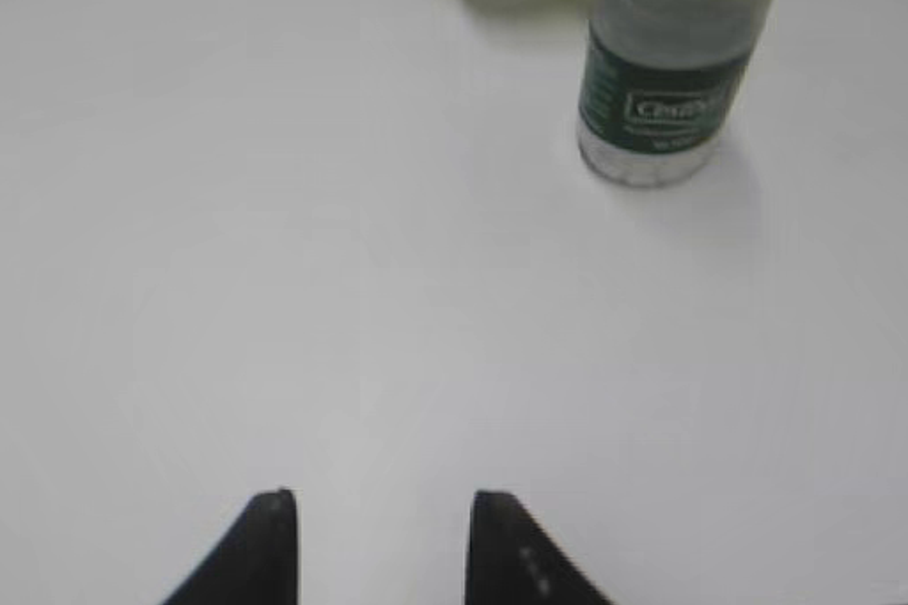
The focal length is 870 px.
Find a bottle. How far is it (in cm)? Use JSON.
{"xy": [681, 7], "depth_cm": 30.3}
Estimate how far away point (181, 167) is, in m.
0.424
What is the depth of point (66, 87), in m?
0.459
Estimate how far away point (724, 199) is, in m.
0.381
